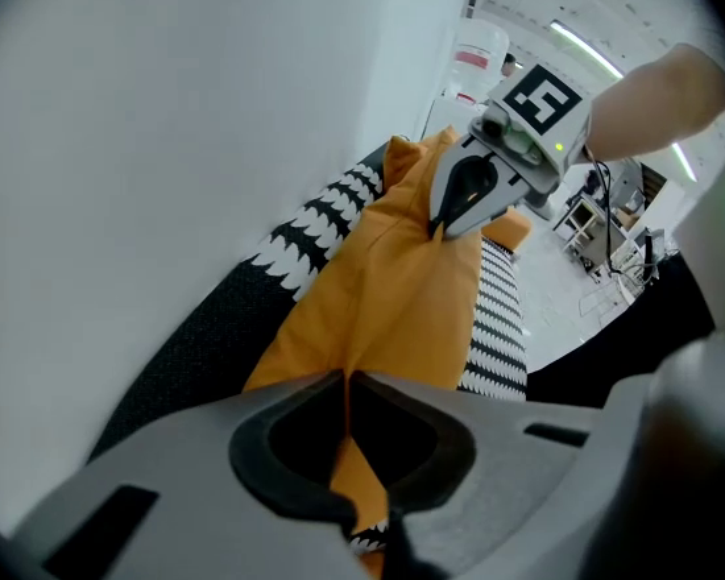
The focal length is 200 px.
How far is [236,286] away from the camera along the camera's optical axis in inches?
6.51

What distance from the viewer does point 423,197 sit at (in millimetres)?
224

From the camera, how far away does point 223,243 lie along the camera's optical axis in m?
0.156

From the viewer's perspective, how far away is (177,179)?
0.299 feet

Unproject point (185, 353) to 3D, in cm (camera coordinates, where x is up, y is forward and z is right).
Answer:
(-5.5, 12.5, -14.3)

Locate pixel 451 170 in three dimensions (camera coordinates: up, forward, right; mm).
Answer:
(127, 187, 98)

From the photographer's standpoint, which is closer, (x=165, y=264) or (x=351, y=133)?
(x=165, y=264)

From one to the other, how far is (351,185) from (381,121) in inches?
10.81

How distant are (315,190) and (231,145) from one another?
16.3 centimetres

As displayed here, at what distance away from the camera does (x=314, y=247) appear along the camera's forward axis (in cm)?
22.4

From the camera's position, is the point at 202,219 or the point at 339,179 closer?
the point at 202,219

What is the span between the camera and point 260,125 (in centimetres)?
13.3

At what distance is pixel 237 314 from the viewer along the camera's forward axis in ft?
0.517

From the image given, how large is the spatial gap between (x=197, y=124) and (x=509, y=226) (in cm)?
98.5

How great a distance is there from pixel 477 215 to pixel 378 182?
253mm

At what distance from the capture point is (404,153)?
305 millimetres

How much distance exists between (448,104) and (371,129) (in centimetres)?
87.4

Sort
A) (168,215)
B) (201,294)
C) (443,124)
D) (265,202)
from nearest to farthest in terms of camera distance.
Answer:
(168,215), (201,294), (265,202), (443,124)

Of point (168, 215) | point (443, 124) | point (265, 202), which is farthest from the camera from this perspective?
point (443, 124)

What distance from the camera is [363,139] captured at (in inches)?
13.96

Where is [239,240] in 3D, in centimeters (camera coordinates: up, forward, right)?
(4.9, 17.4, -12.3)

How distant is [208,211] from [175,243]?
0.121 ft

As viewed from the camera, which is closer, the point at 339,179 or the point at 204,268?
the point at 204,268
